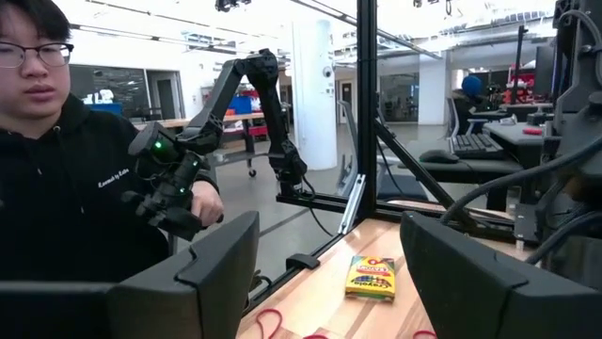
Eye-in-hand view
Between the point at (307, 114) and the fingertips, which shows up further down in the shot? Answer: The fingertips.
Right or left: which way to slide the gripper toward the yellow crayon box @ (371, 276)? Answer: Right.
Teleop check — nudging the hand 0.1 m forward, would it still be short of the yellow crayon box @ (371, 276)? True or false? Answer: True.
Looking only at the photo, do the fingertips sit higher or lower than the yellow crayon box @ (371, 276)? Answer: Higher.
